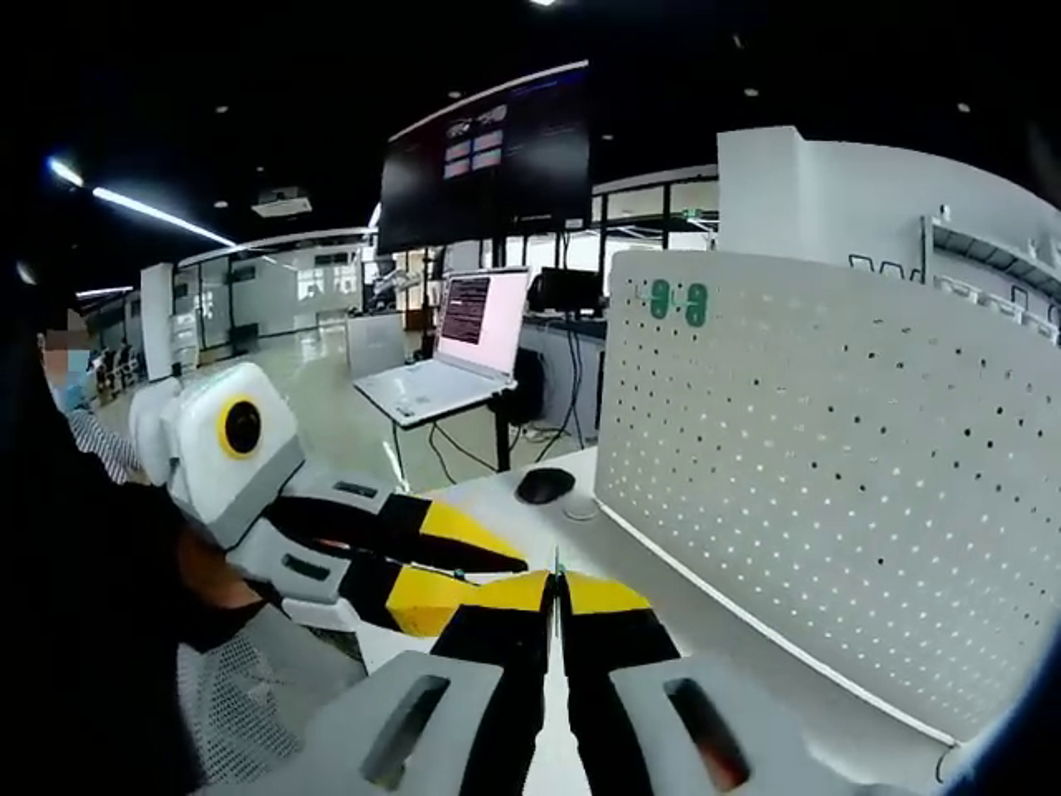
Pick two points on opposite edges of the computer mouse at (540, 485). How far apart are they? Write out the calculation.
Physical size: about 8.9 cm
Opposite edges: (519, 485), (574, 485)
Apparent size = 574 - 519 = 55 px
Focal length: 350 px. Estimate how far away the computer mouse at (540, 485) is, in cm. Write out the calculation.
Distance = focal length * physical size / apparent size = 350 * 8.9 / 55 = 56.6 cm
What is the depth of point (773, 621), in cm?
26.8
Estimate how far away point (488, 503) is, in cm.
52.6
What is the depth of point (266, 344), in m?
4.450
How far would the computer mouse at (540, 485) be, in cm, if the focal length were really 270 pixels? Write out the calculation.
Distance = focal length * physical size / apparent size = 270 * 8.9 / 55 = 43.7 cm
